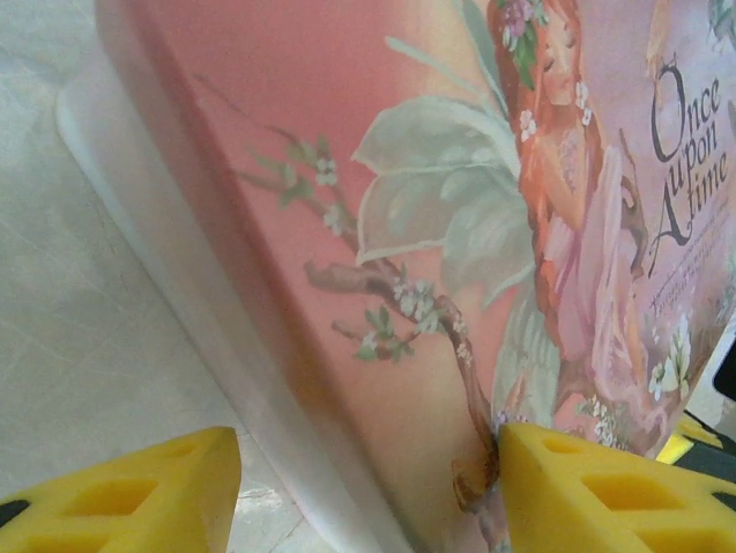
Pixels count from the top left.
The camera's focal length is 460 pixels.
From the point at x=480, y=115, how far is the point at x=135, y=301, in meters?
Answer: 0.099 meters
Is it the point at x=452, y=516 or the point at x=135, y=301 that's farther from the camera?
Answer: the point at x=135, y=301
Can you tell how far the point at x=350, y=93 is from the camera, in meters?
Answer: 0.067 meters
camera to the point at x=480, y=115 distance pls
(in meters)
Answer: 0.077 meters
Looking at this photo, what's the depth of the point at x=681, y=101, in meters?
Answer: 0.130 meters
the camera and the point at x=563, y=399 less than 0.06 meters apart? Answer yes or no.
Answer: no
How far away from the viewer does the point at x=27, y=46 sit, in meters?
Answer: 0.102 meters
